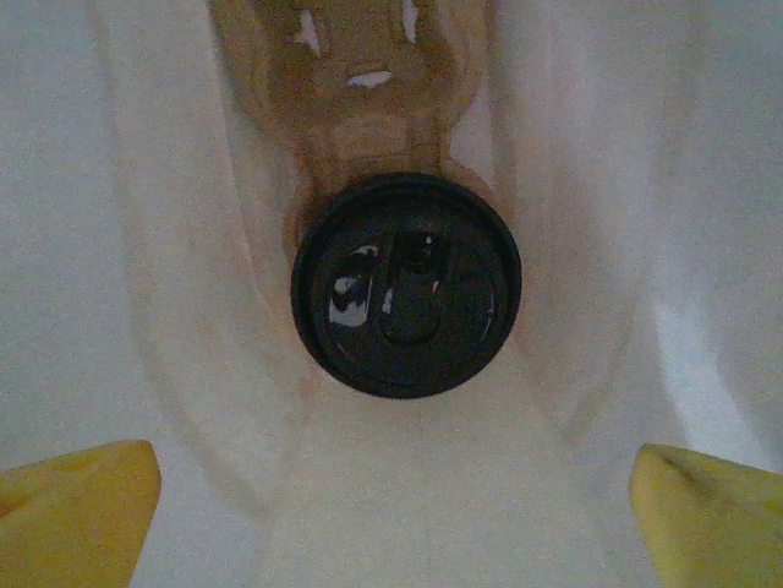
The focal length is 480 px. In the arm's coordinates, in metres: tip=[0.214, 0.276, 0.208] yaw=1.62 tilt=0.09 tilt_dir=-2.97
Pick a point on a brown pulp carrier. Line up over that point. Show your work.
Brown pulp carrier: at (356, 74)
Spot straight below the gripper: (397, 302)
Offset right in the image ≈ -0.021 m
Offset up in the image ≈ 0.079 m
Image right, in the arm's axes = (cos(yaw), sin(yaw)) = (cos(1.62), sin(1.62)) = (-0.049, 0.999)
Image up, in the arm's axes = (-sin(yaw), cos(yaw)) = (-0.999, -0.049)
Move = offset right × image right + offset up × image up = -0.021 × (-0.049, 0.999) + 0.079 × (-0.999, -0.049) = (-0.078, -0.025) m
Target = tip + move = (0.214, 0.276) + (-0.078, -0.025) = (0.136, 0.251) m
Length of the move = √((-0.078)² + (-0.025)²) = 0.082 m
Lined up before moving (within 0.02 m)? 0.082 ≥ 0.02, so no
